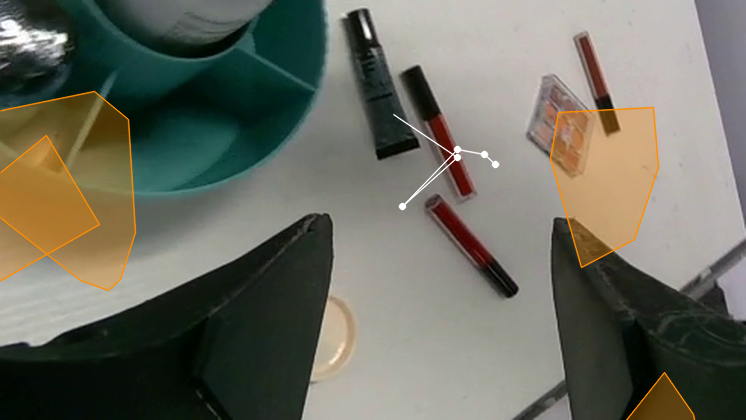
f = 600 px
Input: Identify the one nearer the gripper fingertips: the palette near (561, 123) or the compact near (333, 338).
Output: compact
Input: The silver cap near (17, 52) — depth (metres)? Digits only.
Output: 0.167
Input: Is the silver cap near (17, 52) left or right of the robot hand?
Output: left
